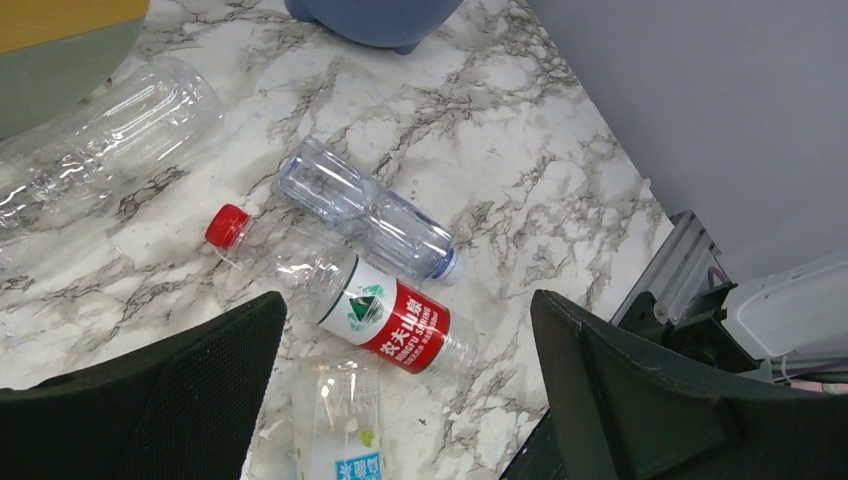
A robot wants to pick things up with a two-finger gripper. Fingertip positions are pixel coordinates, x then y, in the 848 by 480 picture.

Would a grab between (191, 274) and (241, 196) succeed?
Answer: Yes

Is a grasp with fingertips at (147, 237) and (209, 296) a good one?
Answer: No

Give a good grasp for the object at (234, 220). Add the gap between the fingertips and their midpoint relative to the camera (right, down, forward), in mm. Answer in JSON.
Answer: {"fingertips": [[197, 222], [250, 250]], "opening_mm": 43, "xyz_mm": [-155, -7, 329]}

